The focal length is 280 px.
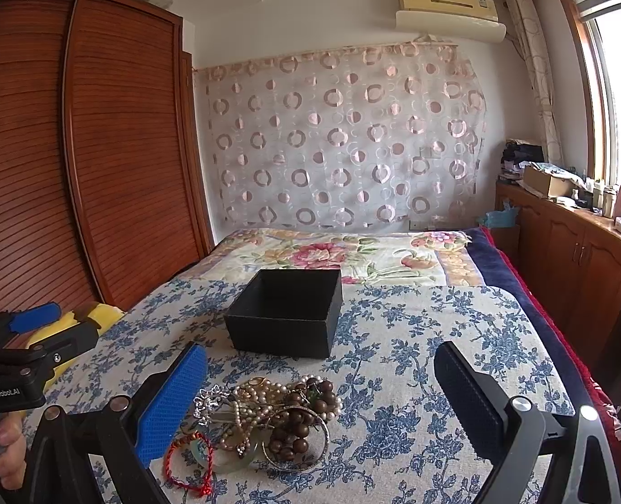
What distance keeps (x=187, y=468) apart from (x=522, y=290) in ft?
3.644

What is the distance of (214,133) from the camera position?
7.115 ft

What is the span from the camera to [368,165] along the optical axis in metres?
2.054

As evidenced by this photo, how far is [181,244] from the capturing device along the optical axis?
1.320 meters

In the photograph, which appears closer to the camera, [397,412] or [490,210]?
[397,412]

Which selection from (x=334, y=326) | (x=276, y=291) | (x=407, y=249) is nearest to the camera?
(x=334, y=326)

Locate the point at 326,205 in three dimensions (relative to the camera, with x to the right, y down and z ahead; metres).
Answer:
(0.128, -0.379, 2.234)

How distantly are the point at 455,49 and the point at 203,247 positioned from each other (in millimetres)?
2330

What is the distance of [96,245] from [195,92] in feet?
6.249

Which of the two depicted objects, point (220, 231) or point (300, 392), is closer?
point (300, 392)

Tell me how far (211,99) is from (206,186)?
80.1cm

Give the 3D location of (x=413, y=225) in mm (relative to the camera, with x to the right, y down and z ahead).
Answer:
(829, -224, 2143)

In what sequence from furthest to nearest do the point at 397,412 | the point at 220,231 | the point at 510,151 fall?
the point at 220,231 > the point at 510,151 > the point at 397,412

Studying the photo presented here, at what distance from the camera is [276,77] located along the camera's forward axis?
1.911 meters

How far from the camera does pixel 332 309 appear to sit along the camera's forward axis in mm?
329

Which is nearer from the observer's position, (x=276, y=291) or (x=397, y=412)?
(x=397, y=412)

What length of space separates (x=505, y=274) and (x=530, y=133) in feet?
5.293

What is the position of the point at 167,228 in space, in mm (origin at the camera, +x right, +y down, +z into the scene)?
(-688, -121, 1219)

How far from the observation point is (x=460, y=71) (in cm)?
158.3

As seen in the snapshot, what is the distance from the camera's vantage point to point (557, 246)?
1.086 meters

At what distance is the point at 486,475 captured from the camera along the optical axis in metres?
0.136

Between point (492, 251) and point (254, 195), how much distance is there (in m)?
1.861

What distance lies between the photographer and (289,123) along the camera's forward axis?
80.29 inches
